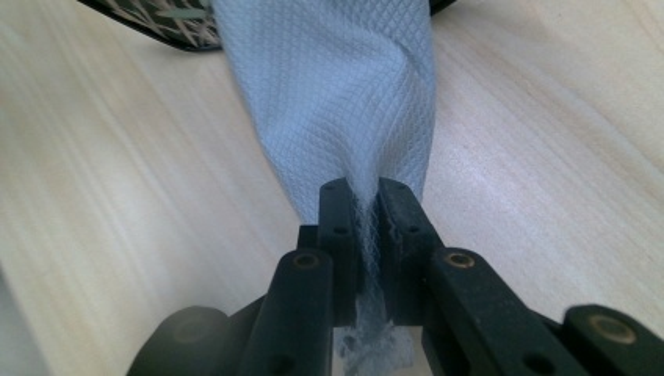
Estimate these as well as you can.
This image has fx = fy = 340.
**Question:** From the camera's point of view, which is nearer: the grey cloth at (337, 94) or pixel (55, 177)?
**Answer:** the grey cloth at (337, 94)

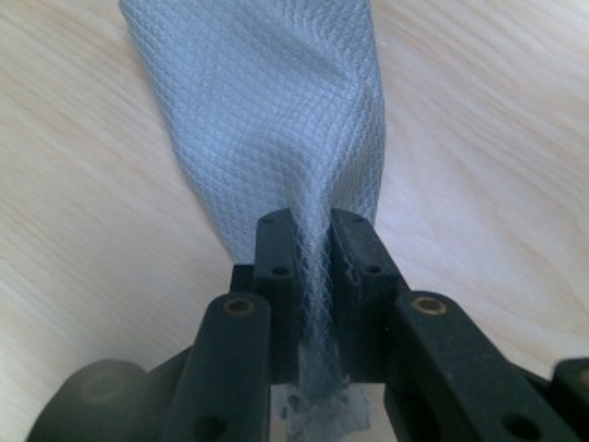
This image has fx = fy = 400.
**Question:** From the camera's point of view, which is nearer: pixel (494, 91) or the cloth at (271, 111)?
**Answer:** the cloth at (271, 111)

